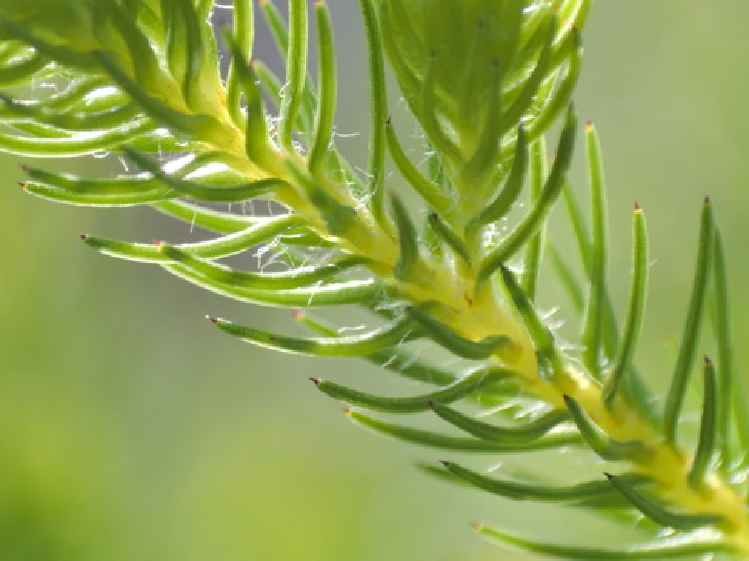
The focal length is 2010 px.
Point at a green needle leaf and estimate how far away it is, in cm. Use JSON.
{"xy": [692, 329], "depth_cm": 11.9}
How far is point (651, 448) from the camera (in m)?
0.122
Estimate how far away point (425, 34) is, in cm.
11.5
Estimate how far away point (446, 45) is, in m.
0.115
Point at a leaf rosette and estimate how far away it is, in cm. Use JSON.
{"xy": [479, 29], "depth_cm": 11.3}
